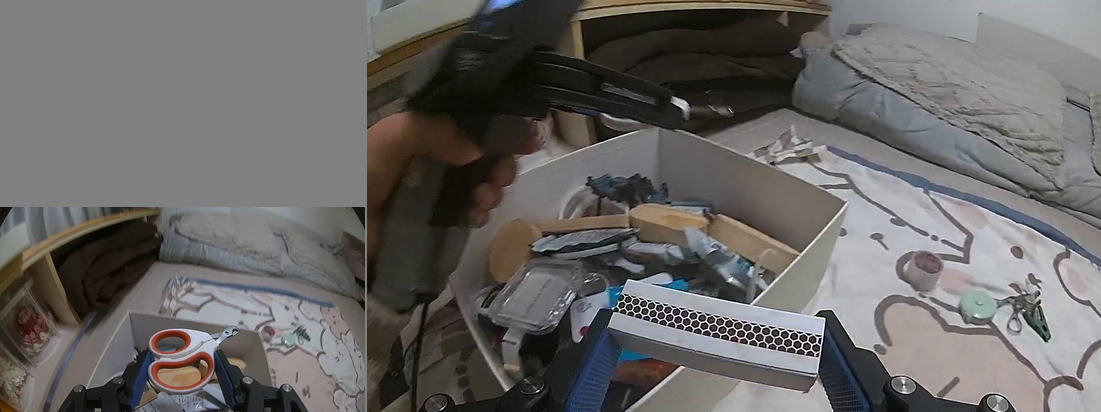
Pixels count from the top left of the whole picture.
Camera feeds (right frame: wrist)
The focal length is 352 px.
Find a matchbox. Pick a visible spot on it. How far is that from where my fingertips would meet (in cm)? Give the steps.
Where the fingertips would meet: pixel (720, 322), depth ≈ 12.9 cm
Matchbox: pixel (715, 335), depth ≈ 9.7 cm
Ahead = object depth - fingertip depth = 9.7 - 12.9 = -3.2 cm
Right of the fingertips ≈ -0.2 cm
Down from the fingertips ≈ -0.5 cm
Distance = √(ahead² + right² + down²) = √((-3.2)² + (-0.2)² + (-0.5)²) = 3.2 cm
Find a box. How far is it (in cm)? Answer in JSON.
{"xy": [823, 232], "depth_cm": 26.9}
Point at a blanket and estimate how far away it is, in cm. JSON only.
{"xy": [978, 360], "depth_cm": 26.2}
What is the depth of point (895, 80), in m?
0.727
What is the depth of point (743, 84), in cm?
73.1
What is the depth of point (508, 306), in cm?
24.1
